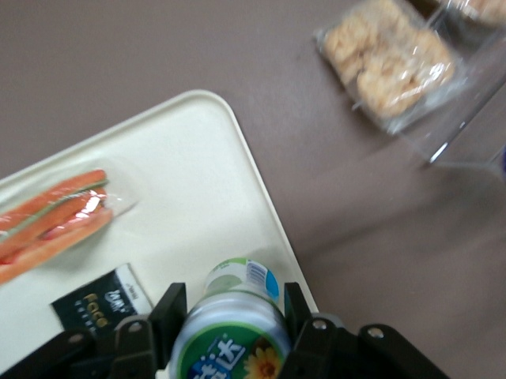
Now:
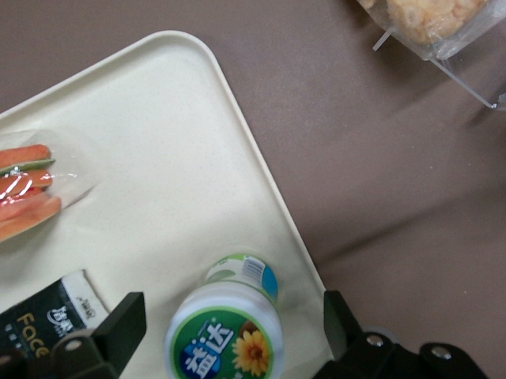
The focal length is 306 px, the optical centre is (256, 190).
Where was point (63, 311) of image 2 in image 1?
[117, 293]
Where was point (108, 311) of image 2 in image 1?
[147, 295]
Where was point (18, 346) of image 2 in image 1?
[84, 316]
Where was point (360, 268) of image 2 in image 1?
[335, 271]
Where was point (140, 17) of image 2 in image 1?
[177, 76]
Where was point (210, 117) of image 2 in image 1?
[227, 154]
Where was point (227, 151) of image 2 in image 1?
[239, 180]
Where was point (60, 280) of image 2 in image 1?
[114, 271]
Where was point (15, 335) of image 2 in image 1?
[82, 309]
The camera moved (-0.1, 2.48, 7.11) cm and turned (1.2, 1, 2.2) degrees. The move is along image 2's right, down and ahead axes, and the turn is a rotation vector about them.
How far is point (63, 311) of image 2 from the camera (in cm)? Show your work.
In image 1: (117, 293)
Lens distortion: small
Without the rotation = (117, 293) rotated by (-1.2, -1, -2.2) degrees = (114, 307)
Parallax in x = 114 - 63 = 51 px
Pixels from centre = 114 - 256 = -142 px
Depth = (focal length * move right - pixels from centre * move ahead) / parallax = (306 * (-0.1) - (-142) * 7.11) / 51 = (-30.6 - (-1009.62)) / 51 = 979.02 / 51 = 19.2 cm
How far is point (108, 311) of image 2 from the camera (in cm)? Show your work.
In image 1: (147, 295)
Lens distortion: small
Without the rotation = (147, 295) rotated by (-1.2, -1, -2.2) degrees = (144, 307)
Parallax in x = 144 - 108 = 36 px
Pixels from centre = 144 - 256 = -112 px
Depth = (focal length * move right - pixels from centre * move ahead) / parallax = (306 * (-0.1) - (-112) * 7.11) / 36 = (-30.6 - (-796.32)) / 36 = 765.72 / 36 = 21.3 cm
